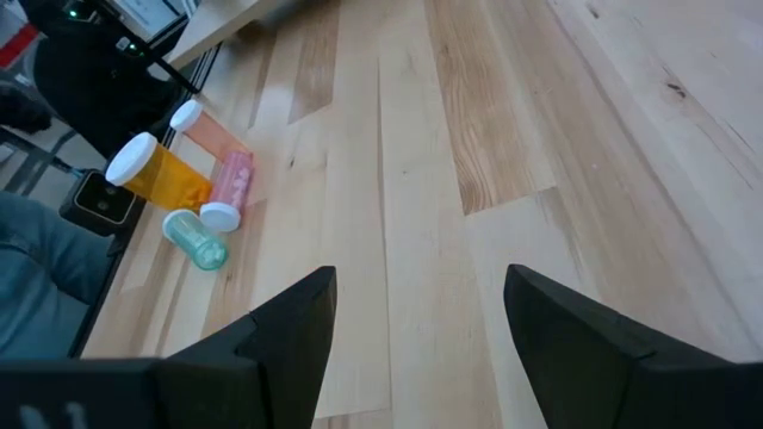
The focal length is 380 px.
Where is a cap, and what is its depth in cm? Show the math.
Location: (131, 160)
Opposite edges: (109, 181), (153, 137)
Apparent span = √((153 − 109)² + (181 − 137)²) = 62 px
Physical span ≈ 4.4 cm
Depth = focal length × physical span ÷ apparent span = 380 × 4.4 ÷ 62 = 27.0 cm
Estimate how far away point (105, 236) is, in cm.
35.4
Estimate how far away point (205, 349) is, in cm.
6.1
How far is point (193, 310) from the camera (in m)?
0.257
